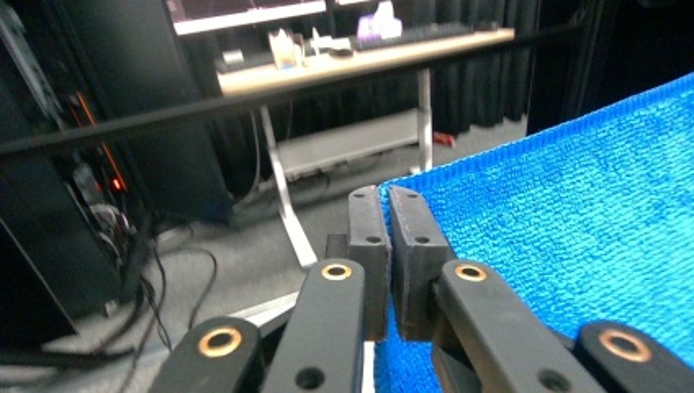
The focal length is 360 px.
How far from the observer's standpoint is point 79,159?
146.4cm

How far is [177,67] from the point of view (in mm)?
1199

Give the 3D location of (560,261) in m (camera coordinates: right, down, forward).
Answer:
(0.105, 0.032, 0.174)

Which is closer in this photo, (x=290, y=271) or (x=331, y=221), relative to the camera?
(x=290, y=271)

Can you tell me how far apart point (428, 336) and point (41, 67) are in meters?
1.859

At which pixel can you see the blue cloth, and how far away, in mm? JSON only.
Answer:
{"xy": [575, 230], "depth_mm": 178}

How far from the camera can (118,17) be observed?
1.243 metres

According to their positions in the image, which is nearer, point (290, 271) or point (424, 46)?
point (424, 46)

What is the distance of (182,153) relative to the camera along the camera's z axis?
4.594 ft

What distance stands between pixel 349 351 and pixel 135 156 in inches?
72.49

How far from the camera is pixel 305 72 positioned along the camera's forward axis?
1.023 meters

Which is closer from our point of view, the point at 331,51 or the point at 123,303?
the point at 331,51

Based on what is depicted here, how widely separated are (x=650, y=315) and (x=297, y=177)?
1974 mm

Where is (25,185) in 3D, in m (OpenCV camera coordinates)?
(-0.921, -0.032, 1.009)

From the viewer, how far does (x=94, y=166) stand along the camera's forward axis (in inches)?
60.01

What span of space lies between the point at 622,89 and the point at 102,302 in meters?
1.955

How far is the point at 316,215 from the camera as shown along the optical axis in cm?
173.5

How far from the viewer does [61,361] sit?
1.061 metres
